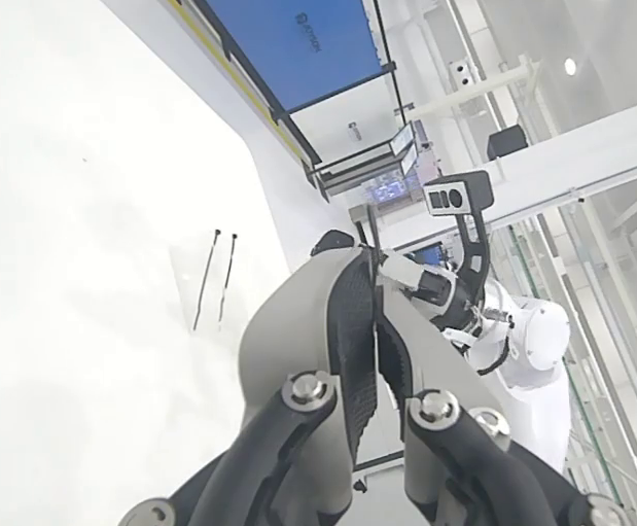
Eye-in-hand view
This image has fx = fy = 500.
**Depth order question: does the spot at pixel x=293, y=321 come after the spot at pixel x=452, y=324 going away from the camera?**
no

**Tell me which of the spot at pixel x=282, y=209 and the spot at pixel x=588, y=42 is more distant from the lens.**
the spot at pixel x=588, y=42

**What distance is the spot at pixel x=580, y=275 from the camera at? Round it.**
about 5.2 meters

